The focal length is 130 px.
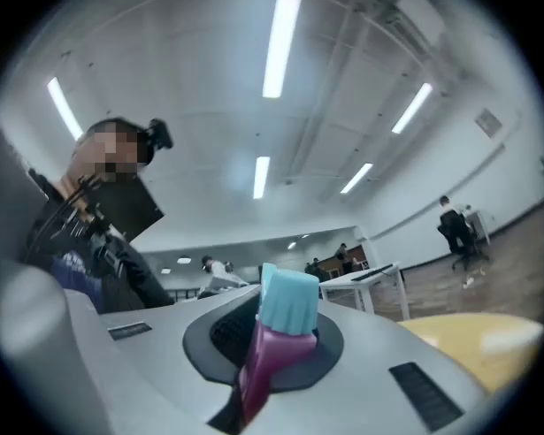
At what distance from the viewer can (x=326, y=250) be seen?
20.417 ft

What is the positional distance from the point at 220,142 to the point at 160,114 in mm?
1612

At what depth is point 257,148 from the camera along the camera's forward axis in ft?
11.12

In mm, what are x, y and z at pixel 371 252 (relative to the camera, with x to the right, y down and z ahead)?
(4399, 1528, 5034)

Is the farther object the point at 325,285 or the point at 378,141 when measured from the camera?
the point at 378,141

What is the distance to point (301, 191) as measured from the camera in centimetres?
522.7

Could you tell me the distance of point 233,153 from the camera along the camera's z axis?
3381mm

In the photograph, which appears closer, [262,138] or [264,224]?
[262,138]

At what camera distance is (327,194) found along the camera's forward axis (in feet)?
18.04

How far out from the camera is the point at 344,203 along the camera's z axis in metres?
6.21

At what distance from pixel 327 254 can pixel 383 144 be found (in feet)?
16.83

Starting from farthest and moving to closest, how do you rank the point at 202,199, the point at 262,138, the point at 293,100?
the point at 202,199 → the point at 262,138 → the point at 293,100

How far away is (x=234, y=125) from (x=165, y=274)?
614.9cm

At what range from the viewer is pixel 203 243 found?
4.33 meters

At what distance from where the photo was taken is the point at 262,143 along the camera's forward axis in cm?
330.2

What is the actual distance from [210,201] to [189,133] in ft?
8.26

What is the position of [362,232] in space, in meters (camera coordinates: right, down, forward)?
(4.125, 0.704, 5.467)

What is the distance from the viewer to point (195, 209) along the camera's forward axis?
15.288 ft

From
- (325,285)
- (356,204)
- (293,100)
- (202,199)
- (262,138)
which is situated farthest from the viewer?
(356,204)

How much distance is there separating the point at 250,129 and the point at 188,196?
3.15 m

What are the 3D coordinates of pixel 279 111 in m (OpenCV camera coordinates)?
(0.180, -2.437, 2.610)

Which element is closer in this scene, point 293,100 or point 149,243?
point 293,100

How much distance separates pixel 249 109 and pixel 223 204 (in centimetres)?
335.1
